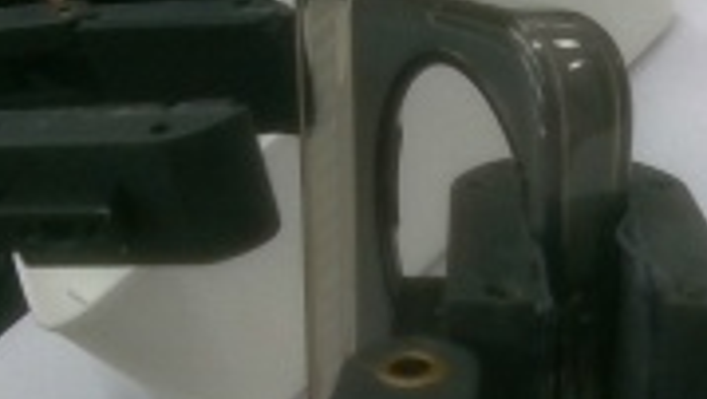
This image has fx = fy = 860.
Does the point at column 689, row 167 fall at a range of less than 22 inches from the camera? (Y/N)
Y

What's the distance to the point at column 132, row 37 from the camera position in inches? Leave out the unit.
6.7

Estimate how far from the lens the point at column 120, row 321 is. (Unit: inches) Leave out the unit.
11.4

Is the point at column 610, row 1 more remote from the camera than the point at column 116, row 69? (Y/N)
Y

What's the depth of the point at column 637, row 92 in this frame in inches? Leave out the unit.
13.6

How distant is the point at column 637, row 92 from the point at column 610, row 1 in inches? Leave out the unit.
1.6

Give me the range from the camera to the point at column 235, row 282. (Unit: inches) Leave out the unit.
11.9

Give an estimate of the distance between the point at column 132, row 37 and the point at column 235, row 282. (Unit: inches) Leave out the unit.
5.7

